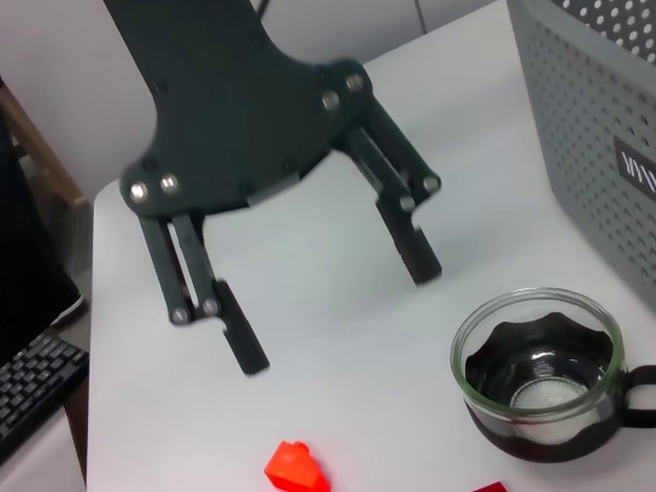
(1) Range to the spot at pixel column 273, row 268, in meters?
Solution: 0.514 meters
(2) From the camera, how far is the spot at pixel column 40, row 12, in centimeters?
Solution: 65.2 centimeters
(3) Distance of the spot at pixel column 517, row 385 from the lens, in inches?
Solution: 14.2 inches
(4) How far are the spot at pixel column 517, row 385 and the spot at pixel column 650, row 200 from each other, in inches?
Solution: 4.4 inches
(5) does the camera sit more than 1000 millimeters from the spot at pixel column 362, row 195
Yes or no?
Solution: No
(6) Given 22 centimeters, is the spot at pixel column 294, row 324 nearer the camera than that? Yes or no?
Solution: No
